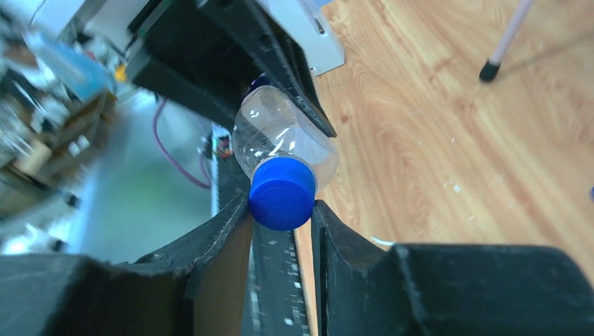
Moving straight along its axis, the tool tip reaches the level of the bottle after 2 cm.
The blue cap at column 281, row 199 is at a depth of 13 cm.
